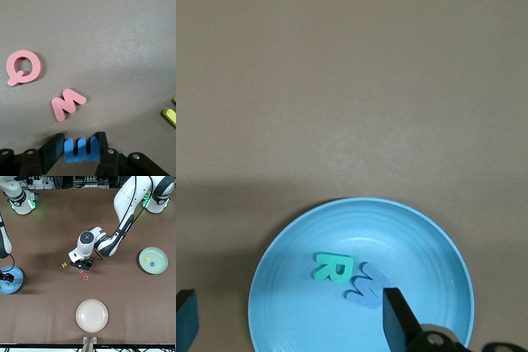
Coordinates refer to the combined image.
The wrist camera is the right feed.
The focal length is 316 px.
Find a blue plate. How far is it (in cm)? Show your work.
Location: (293, 340)
Opposite edges: (251, 285), (471, 285)
Size in pixels = 471 - 251 = 220 px
True size ≈ 19.2 cm
Distance from the camera = focal length × true size / size in pixels = 316 × 19.2 / 220 = 27.6 cm
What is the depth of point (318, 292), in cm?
29.1
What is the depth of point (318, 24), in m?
0.30
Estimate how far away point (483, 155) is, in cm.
30.1
